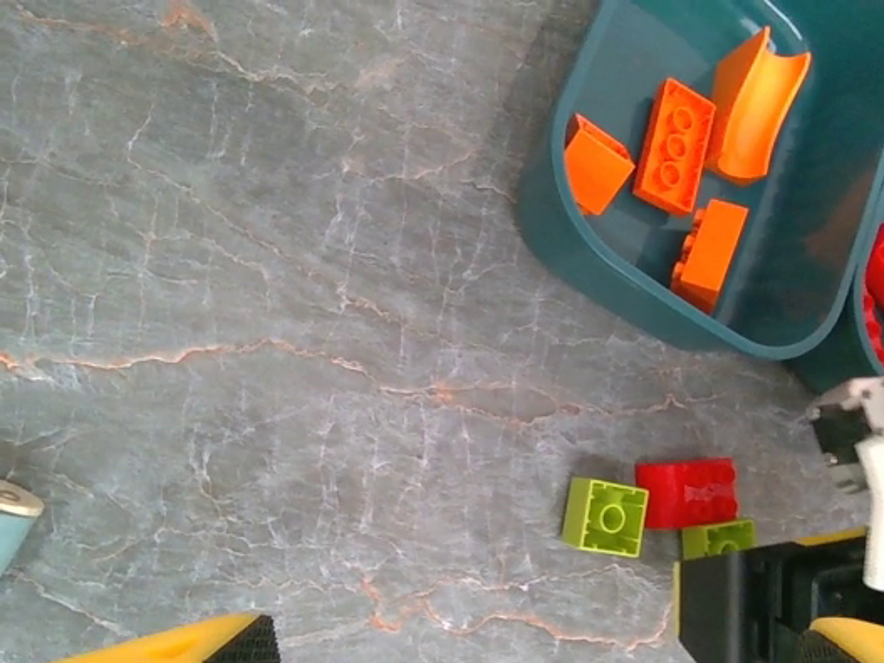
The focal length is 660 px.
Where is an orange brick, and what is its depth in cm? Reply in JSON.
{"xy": [680, 121], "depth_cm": 34.1}
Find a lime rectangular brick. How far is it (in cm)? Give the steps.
Pixel: (606, 512)
Edge pixels: (567, 511), (643, 523)
Size in pixels = sqrt((643 - 567)^2 + (523 - 511)^2) = 77 px
Real size ≈ 3.7 cm
Distance from the camera = focal length * real size / size in pixels = 660 * 3.7 / 77 = 31.7 cm
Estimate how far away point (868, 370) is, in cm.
32.1
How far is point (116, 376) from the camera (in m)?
0.244
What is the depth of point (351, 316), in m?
0.281
